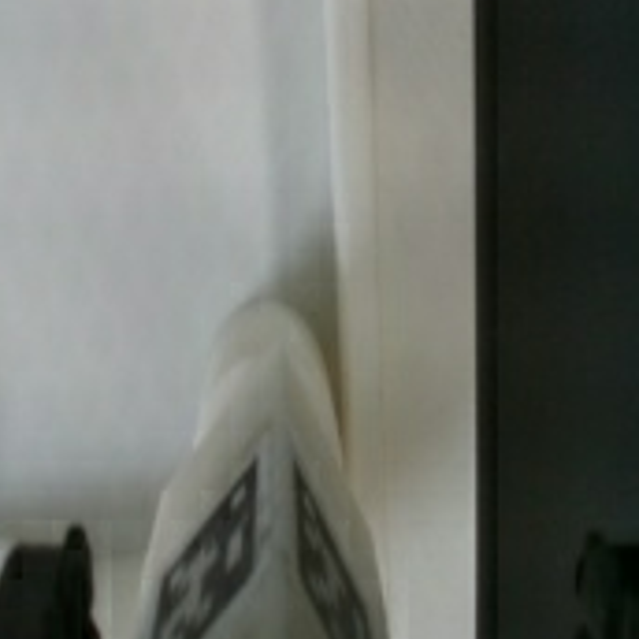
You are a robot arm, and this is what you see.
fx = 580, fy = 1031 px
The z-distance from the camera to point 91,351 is 144 mm.
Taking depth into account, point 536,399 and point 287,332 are 69 mm apart.
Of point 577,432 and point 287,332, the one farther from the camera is point 577,432.
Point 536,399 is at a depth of 160 mm.
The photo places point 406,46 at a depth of 116 mm.
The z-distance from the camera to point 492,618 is 170 mm.
